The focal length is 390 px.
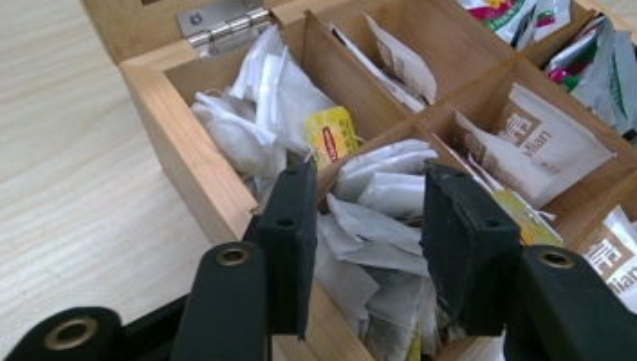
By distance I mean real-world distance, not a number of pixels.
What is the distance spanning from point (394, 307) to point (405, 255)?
2.2cm

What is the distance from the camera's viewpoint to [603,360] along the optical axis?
46 millimetres

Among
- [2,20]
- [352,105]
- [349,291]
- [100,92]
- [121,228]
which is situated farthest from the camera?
[2,20]

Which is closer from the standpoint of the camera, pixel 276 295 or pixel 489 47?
pixel 276 295

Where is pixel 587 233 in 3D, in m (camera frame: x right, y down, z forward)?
(0.094, 0.019, 0.131)

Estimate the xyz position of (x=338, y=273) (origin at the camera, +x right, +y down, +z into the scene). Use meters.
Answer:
(0.006, 0.029, 0.121)

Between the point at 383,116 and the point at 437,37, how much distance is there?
2.88 inches

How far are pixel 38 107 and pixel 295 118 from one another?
0.166 m

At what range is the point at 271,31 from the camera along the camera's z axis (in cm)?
16.4

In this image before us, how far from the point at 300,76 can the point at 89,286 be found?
0.434 feet

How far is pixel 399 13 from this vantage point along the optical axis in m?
0.209

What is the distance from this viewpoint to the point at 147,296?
181mm

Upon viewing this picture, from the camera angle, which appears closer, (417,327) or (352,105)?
(417,327)

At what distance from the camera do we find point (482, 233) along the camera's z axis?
0.071m

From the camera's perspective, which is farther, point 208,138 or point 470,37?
point 470,37

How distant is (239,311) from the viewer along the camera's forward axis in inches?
2.24

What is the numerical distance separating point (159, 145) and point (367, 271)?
0.334 ft

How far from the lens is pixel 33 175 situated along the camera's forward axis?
0.204 meters

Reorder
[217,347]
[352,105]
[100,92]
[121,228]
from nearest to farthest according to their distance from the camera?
[217,347] < [352,105] < [121,228] < [100,92]

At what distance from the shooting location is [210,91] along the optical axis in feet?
0.540

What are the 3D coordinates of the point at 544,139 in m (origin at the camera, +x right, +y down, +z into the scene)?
(0.102, -0.018, 0.170)

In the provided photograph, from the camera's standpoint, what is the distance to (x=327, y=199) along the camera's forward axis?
129 mm

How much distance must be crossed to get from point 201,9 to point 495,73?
0.126m
